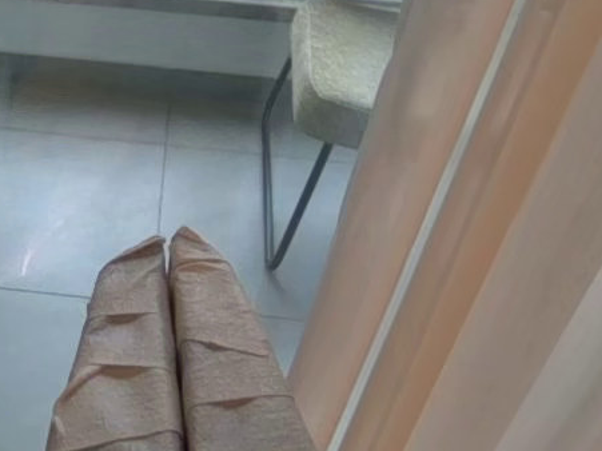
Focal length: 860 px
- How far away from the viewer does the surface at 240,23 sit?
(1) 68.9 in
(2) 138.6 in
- (1) 68.9 in
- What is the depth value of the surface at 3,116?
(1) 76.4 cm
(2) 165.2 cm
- (2) 165.2 cm
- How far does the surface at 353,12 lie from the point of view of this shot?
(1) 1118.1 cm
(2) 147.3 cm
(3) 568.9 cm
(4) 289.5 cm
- (2) 147.3 cm
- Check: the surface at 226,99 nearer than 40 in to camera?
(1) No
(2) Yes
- (1) No
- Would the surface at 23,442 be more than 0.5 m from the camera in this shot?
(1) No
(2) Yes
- (2) Yes
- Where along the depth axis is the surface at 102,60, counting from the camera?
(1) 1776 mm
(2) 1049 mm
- (1) 1776 mm
